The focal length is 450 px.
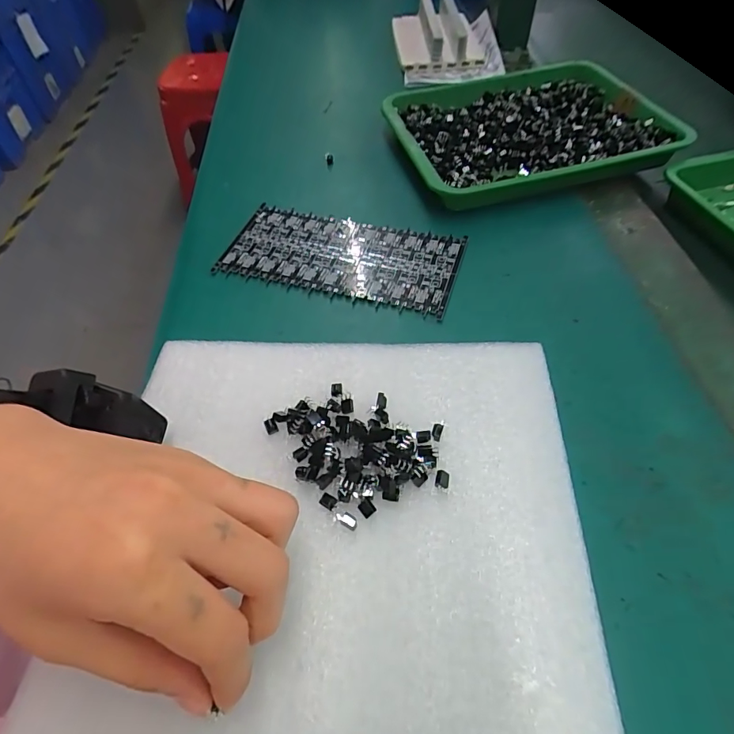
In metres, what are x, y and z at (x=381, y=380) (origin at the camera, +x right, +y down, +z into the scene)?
(0.008, 0.007, 0.238)

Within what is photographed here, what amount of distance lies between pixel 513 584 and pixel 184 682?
12.5cm

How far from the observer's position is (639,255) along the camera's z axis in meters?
0.302

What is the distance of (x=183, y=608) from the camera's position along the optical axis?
12.5cm

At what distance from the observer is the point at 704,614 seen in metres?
0.176

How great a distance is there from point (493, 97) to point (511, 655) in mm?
440

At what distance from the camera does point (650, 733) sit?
158 millimetres

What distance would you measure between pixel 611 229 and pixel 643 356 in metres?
0.116

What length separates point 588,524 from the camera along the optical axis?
0.650ft

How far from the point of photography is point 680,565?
187mm

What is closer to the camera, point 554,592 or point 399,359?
point 554,592

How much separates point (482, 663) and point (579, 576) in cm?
5.1

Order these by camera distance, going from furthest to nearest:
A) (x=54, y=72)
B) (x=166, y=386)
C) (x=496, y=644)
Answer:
1. (x=54, y=72)
2. (x=166, y=386)
3. (x=496, y=644)

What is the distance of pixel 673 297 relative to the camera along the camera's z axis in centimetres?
28.0

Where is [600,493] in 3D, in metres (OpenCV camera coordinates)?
(0.108, 0.059, 0.206)

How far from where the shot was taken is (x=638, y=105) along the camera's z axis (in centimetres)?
38.5

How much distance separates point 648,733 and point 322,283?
0.266m

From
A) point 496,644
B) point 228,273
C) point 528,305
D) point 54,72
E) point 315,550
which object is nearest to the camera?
point 496,644

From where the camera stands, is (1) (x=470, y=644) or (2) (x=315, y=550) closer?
(1) (x=470, y=644)

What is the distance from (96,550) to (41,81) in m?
2.812

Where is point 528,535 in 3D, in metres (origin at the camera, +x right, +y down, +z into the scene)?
(0.069, 0.072, 0.189)

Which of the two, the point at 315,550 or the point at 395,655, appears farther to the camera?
the point at 315,550

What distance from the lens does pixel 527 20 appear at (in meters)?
0.476
